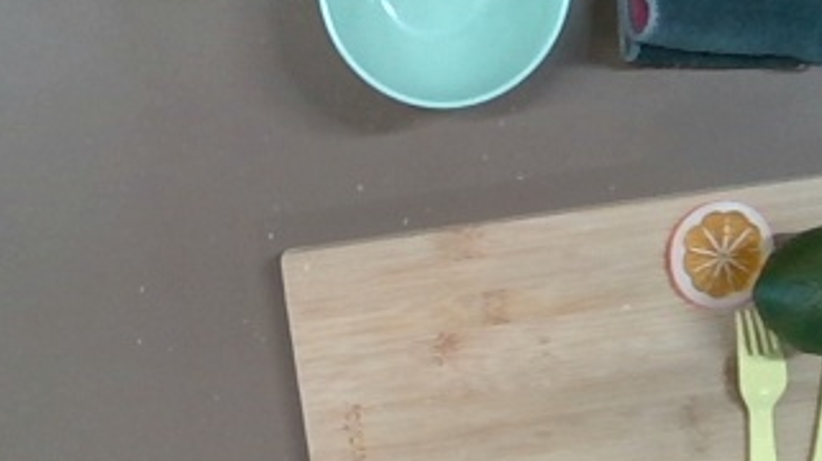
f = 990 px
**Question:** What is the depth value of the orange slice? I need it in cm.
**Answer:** Approx. 52.7 cm

